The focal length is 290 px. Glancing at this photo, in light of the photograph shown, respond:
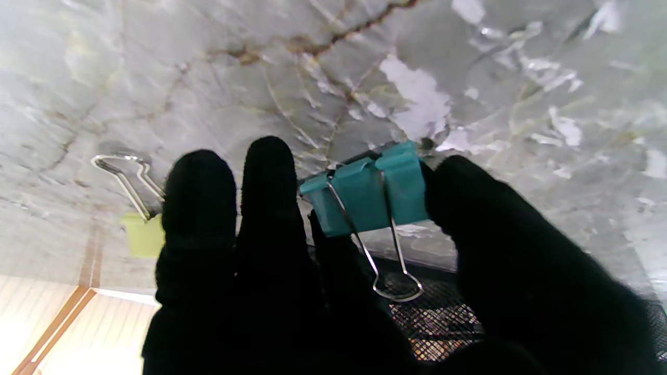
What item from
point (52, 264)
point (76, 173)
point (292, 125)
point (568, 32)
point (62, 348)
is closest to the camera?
point (568, 32)

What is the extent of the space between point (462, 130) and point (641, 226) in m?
0.14

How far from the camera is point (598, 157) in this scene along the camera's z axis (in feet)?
0.34

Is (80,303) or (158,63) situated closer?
(158,63)

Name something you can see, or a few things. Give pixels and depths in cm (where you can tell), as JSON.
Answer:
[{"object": "teal binder clip", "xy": [365, 195]}, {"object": "yellow binder clip", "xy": [143, 234], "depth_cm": 16.1}]

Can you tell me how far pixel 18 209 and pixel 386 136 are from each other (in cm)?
22.6

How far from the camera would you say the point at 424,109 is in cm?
8.9

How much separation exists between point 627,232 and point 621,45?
0.456ft

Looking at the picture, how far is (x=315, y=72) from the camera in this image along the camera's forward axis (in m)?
0.08

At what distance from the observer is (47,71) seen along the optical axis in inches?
3.33

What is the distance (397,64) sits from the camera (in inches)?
3.01

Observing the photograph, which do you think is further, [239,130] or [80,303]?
[80,303]

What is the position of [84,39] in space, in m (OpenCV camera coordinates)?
(-0.065, -0.040, 0.075)

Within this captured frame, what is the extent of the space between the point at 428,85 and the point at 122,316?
1.555 feet

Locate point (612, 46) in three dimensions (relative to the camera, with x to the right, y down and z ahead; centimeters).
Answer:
(7.0, -3.5, 6.8)

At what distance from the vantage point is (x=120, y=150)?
0.12m

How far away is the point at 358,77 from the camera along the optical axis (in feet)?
0.27

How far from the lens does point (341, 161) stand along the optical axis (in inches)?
4.48
